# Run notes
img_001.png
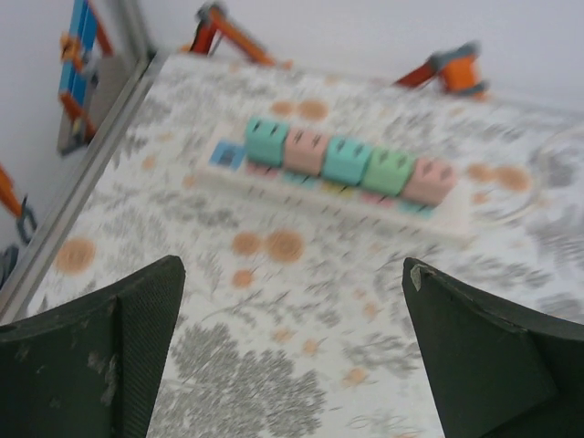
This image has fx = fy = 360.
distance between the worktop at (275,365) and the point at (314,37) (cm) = 43.3
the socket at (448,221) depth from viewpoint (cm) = 38.9
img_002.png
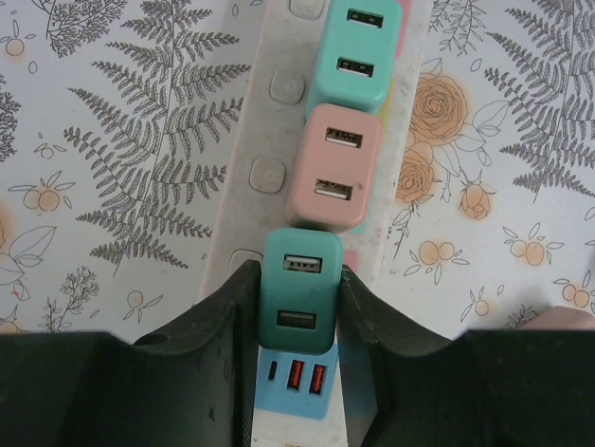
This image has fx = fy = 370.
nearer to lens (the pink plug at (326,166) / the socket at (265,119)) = pink plug
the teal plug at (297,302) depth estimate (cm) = 12.0
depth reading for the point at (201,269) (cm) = 19.2
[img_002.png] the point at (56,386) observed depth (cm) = 3.2
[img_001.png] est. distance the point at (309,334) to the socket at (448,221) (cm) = 19.5
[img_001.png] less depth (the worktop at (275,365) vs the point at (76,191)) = worktop at (275,365)
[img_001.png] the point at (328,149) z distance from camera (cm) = 35.2
